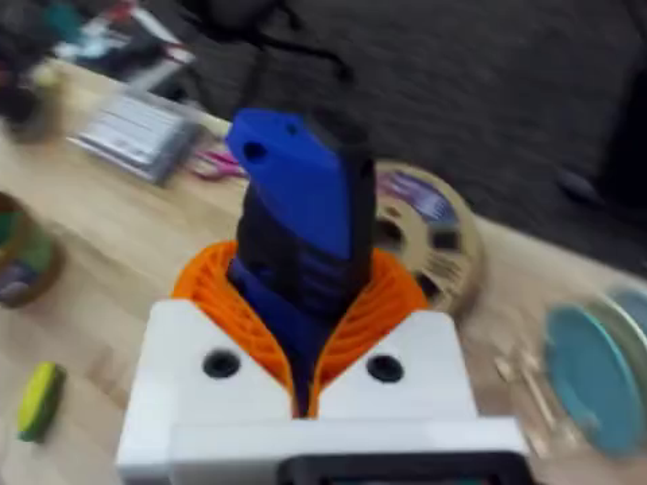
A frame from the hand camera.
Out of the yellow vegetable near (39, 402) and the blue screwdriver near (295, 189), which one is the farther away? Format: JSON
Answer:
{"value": "yellow vegetable"}
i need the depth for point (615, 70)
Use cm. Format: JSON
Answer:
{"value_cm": 185}
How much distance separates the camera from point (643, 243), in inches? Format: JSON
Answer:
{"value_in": 59}
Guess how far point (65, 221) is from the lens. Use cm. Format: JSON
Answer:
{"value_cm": 75}
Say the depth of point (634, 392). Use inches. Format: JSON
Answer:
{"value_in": 15}
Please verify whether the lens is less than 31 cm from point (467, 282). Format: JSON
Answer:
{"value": false}
